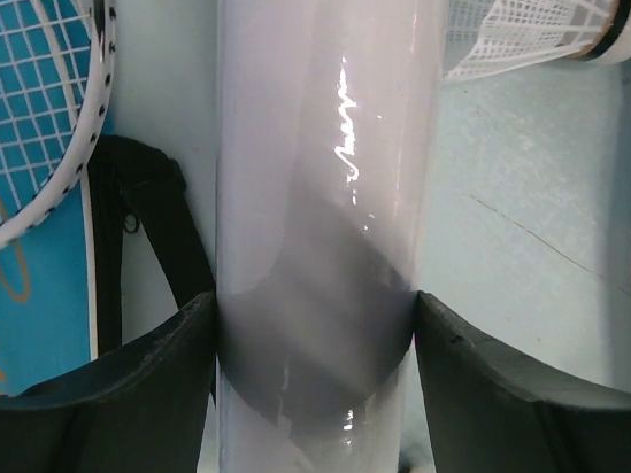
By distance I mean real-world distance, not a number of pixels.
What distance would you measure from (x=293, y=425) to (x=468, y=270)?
10.3 centimetres

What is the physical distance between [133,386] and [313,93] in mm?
76

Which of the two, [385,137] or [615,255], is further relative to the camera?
[615,255]

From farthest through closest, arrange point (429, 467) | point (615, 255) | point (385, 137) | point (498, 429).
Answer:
1. point (615, 255)
2. point (385, 137)
3. point (429, 467)
4. point (498, 429)

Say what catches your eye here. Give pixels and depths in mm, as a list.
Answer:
- white racket (22, 108): 165 mm
- shuttlecock (539, 22): 130 mm

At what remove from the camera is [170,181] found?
18.4 centimetres

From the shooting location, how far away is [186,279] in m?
0.194

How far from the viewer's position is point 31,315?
0.187m

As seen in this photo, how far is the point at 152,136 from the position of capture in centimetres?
18.4

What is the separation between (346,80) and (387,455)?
110mm

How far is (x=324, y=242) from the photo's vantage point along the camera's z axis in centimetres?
11.5

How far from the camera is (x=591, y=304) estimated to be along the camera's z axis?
0.187m

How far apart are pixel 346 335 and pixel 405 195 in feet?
0.134

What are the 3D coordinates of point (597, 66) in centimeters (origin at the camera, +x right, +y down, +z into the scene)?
(10.7, -6.5, 16.8)

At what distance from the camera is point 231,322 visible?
0.403 ft

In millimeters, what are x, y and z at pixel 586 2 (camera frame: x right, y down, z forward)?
(82, -71, 135)

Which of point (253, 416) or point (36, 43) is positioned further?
point (36, 43)

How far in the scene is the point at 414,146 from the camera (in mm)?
123
